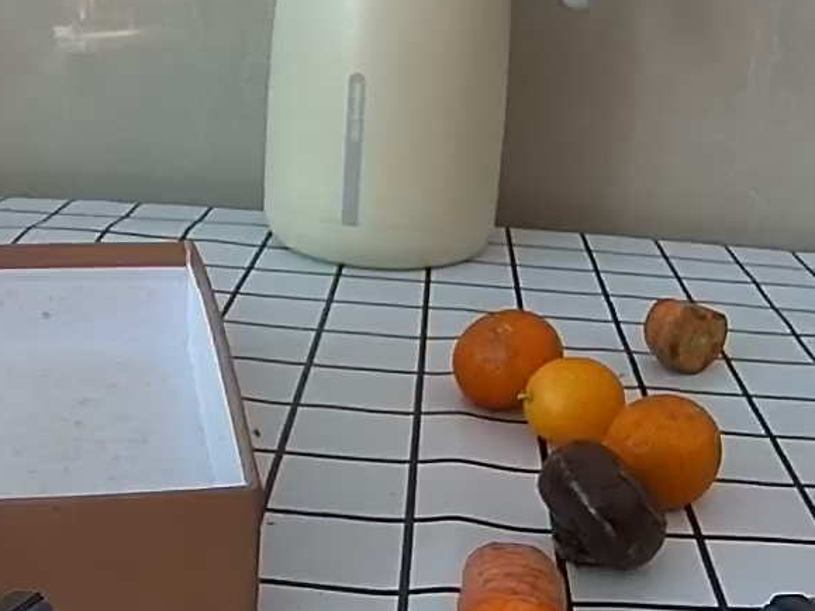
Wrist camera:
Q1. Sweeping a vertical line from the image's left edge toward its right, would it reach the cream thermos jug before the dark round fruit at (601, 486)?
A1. Yes.

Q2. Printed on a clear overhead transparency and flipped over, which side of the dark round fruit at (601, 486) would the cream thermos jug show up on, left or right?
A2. Right.

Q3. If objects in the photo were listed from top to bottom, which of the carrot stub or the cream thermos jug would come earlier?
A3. The cream thermos jug.

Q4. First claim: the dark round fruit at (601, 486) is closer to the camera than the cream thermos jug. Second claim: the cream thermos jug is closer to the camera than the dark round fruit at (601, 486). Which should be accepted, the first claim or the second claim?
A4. The first claim.

